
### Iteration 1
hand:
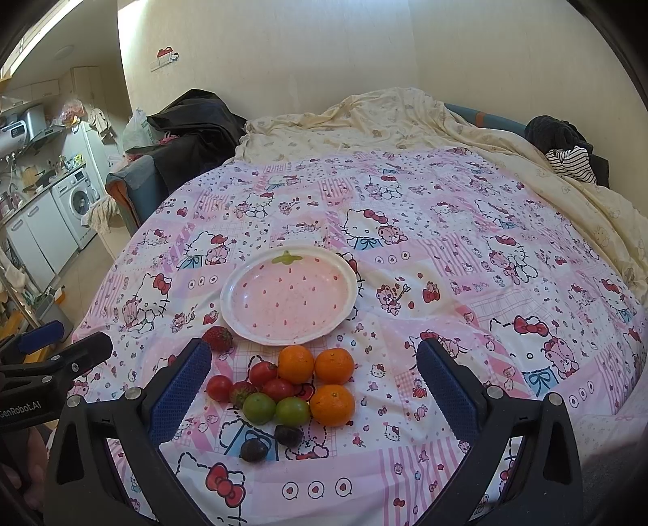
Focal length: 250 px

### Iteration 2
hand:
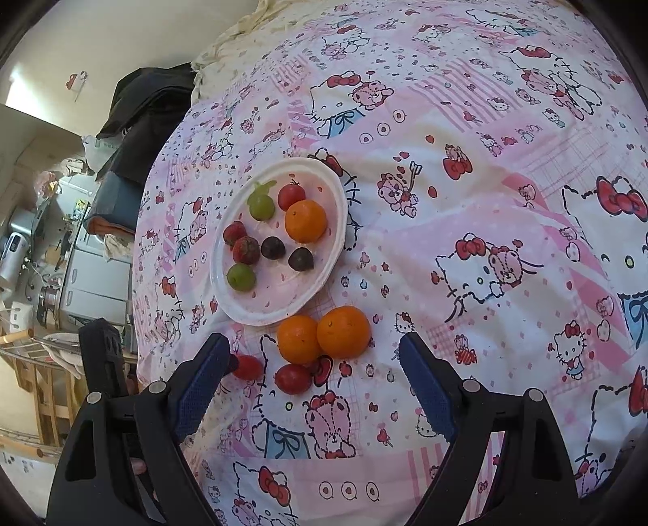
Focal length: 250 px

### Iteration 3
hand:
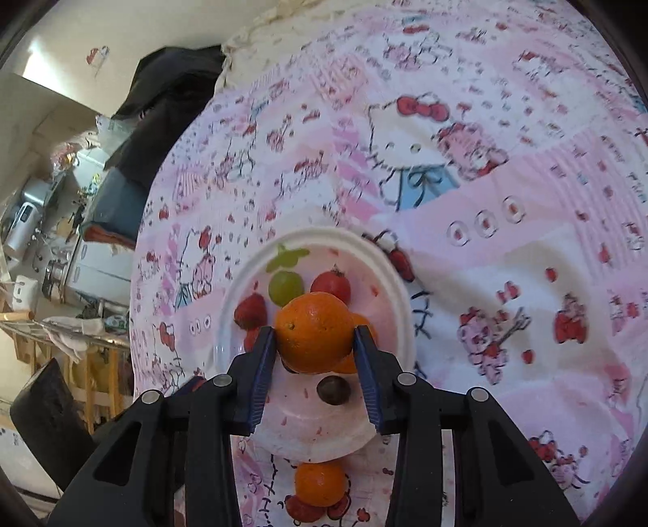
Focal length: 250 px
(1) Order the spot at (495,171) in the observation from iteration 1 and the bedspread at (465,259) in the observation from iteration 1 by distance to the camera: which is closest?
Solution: It looks like the bedspread at (465,259) in the observation from iteration 1 is nearer.

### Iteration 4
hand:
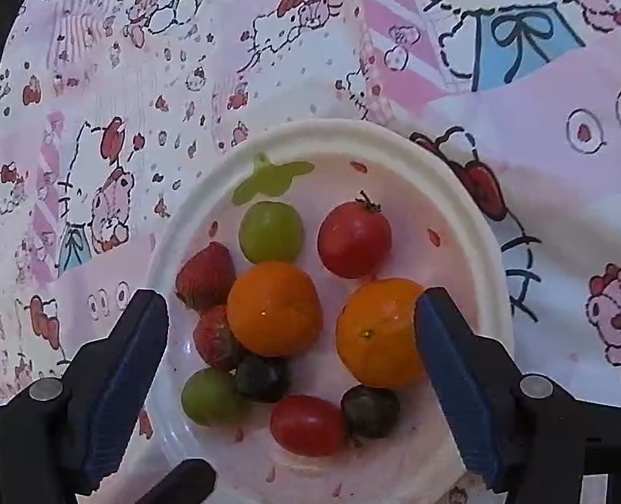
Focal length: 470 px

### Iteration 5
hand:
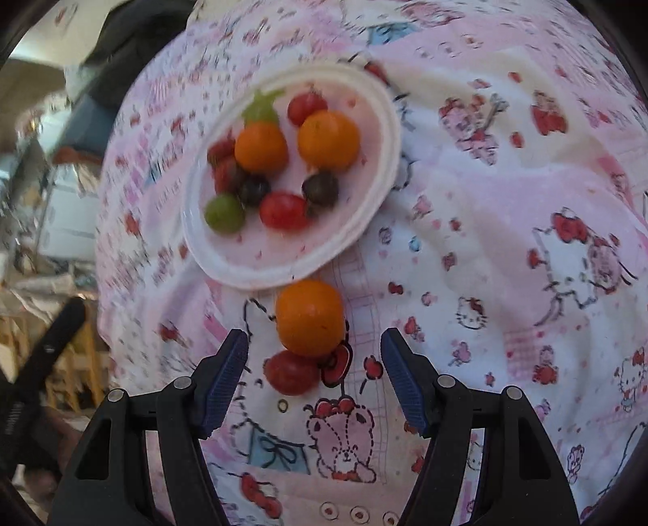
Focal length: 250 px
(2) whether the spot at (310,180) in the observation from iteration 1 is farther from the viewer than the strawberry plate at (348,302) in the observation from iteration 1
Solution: yes
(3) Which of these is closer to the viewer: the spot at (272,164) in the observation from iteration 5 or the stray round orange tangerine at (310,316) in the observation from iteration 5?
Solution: That would be the stray round orange tangerine at (310,316) in the observation from iteration 5.

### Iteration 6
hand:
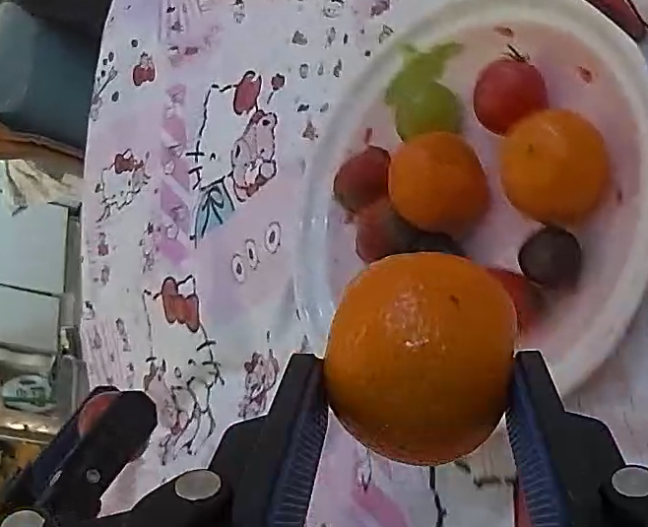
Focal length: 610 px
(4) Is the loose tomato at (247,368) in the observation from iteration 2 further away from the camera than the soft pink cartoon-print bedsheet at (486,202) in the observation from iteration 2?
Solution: yes
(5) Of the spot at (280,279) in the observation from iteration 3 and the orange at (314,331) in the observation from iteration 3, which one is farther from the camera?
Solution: The spot at (280,279) in the observation from iteration 3 is the more distant one.
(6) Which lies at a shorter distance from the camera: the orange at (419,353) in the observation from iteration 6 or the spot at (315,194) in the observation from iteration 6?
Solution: The nearer one is the orange at (419,353) in the observation from iteration 6.
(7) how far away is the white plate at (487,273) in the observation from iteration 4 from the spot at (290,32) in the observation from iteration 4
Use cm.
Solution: Somewhere around 18.0 cm.
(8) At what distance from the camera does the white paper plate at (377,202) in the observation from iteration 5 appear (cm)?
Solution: Depth: 12.7 cm.
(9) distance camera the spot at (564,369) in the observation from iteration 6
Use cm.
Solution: About 19.6 cm.
